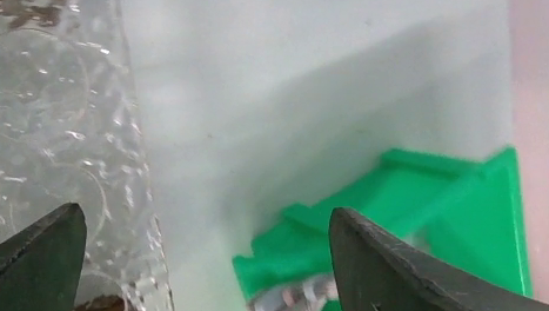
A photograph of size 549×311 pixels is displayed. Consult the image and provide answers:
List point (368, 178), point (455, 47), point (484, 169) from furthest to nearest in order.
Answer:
point (455, 47) > point (368, 178) > point (484, 169)

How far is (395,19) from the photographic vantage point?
36.7 centimetres

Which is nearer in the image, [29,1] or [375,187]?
[29,1]

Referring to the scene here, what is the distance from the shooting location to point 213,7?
0.927 feet

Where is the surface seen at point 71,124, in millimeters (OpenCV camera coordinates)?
(-103, -16, 245)

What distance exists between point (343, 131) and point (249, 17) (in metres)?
0.105

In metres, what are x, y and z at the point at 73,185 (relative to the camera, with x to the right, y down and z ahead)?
(-0.104, 0.015, 0.249)

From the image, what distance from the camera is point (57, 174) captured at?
244 millimetres

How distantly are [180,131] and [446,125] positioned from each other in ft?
0.752

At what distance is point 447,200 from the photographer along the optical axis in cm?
29.6

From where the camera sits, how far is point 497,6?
43.2 centimetres

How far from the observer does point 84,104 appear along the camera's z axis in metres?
0.247

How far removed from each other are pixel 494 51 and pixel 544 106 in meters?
0.070

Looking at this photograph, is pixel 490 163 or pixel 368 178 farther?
pixel 368 178

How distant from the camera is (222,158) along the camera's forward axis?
11.81 inches

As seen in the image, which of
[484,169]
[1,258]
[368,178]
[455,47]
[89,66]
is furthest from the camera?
[455,47]

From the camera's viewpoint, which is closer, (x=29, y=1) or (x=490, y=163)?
(x=29, y=1)

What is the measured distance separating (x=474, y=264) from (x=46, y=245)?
1.107 feet

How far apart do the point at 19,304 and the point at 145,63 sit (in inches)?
7.37

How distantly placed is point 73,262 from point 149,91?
14.9 centimetres

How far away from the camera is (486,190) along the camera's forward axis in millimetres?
346

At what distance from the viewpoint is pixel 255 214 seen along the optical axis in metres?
0.319

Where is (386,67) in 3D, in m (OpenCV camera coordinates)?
(0.077, -0.061, 0.368)
